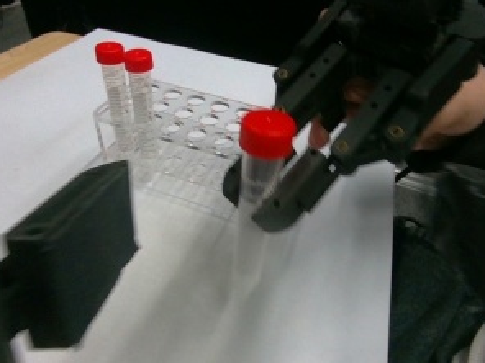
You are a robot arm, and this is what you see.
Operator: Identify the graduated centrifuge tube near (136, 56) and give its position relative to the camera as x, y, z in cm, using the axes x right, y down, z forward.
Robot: (-8.2, -8.1, 25.9)
